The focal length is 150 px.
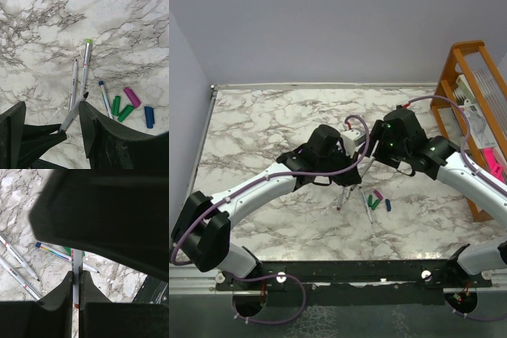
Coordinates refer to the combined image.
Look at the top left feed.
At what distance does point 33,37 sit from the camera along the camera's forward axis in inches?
14.59

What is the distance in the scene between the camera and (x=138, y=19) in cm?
28.4

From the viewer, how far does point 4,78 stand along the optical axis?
1.441ft

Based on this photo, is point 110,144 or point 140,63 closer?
point 110,144

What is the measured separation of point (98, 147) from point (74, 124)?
29.9 centimetres

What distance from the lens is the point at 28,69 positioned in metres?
0.40

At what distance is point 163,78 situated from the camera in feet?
0.95

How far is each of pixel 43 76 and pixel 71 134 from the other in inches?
6.46

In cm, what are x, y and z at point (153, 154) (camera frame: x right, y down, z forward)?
(1.8, 1.9, 4.5)

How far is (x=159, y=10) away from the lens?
0.27 metres

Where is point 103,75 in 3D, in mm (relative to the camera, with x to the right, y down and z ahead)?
(38, -18, 326)

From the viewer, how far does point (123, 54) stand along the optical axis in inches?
11.97

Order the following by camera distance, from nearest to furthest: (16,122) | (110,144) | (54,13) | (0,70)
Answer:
(110,144)
(16,122)
(54,13)
(0,70)

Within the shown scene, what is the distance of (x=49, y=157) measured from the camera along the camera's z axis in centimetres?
43.1

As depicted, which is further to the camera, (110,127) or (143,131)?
(143,131)

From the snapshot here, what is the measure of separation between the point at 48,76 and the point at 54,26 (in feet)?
0.40

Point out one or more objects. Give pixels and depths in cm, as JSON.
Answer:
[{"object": "blue cap", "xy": [149, 117], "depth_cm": 30.1}, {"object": "magenta cap", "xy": [132, 97], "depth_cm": 30.4}]

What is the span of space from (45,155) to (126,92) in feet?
1.00
